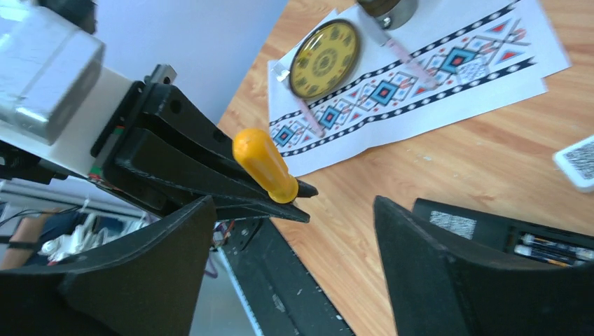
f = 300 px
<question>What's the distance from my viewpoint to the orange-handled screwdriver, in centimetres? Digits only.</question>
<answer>12.5</answer>
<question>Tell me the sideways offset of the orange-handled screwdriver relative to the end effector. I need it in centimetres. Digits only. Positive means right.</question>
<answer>-1.0</answer>
